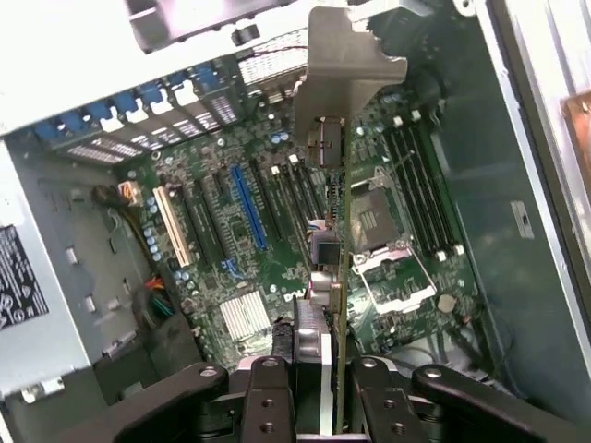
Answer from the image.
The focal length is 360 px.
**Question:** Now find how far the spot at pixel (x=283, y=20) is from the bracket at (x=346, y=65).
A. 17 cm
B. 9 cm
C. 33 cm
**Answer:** A

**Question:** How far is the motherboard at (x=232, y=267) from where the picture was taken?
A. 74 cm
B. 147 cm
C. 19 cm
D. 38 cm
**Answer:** D

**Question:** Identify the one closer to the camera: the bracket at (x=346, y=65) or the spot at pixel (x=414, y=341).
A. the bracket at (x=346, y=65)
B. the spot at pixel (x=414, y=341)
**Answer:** A

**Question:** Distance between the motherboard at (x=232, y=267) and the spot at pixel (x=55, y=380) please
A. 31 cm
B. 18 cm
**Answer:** B

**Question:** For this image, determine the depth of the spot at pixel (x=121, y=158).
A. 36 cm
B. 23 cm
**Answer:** A

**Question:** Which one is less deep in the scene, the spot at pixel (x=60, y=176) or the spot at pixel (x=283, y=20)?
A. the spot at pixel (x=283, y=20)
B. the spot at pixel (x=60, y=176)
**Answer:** A

